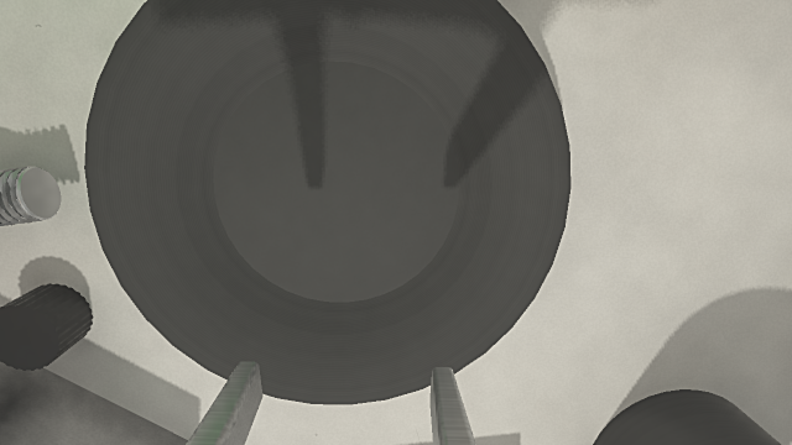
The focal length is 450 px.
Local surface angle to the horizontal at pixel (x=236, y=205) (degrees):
0
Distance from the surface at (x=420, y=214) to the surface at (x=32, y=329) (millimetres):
132
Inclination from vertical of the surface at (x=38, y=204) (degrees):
0
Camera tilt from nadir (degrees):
15
